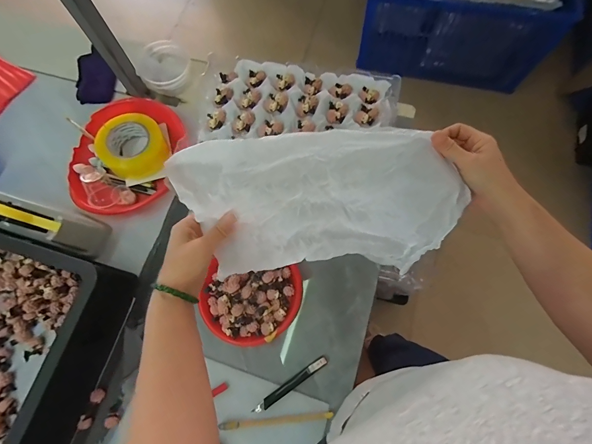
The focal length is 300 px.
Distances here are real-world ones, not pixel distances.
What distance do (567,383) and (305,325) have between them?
36.8cm

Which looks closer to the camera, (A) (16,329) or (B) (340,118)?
(B) (340,118)

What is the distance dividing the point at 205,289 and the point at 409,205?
36.8 centimetres

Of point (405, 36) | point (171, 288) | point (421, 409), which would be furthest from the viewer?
point (405, 36)

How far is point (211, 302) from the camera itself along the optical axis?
53.7 centimetres

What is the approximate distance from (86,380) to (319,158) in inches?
23.90

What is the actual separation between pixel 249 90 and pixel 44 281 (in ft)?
1.631

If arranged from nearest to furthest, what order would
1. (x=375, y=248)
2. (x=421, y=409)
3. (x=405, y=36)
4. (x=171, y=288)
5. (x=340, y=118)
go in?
1. (x=421, y=409)
2. (x=171, y=288)
3. (x=375, y=248)
4. (x=340, y=118)
5. (x=405, y=36)

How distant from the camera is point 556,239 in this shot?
1.053 feet

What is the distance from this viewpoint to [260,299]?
0.519 meters

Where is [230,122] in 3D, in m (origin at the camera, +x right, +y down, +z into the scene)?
(-0.109, -0.168, 0.500)

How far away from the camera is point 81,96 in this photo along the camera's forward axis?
0.683 meters

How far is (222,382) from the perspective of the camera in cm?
51.1

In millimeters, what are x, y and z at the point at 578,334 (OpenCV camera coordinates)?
(306, 121, 322)

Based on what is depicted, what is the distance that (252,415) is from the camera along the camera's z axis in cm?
49.5

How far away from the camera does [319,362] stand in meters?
0.502

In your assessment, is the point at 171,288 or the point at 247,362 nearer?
the point at 171,288

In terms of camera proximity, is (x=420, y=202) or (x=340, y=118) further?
(x=340, y=118)

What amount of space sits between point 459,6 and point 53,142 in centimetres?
152.5

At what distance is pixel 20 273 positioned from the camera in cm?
54.9

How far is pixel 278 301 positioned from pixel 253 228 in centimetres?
21.1

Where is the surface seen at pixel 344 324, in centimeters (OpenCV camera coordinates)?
(8.5, 17.9, 53.0)

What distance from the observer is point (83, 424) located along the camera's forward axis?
0.506m
